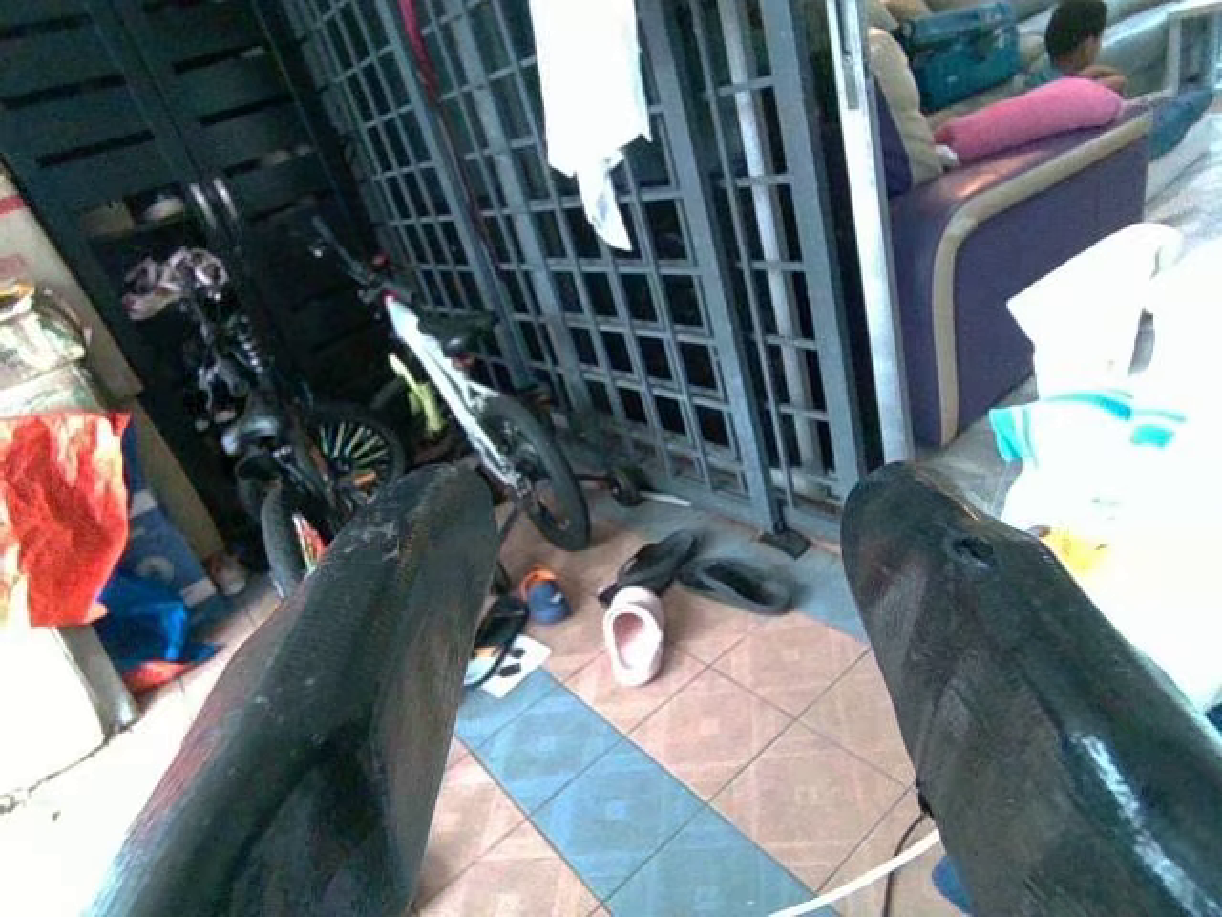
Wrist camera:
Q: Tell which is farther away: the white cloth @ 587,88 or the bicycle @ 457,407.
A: the bicycle
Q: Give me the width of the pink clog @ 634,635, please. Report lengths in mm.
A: 101 mm
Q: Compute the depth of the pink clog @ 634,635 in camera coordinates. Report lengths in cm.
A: 131.7 cm
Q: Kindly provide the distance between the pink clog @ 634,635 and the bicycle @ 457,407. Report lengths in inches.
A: 28.5 in
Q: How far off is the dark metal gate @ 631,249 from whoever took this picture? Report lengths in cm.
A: 145.0 cm
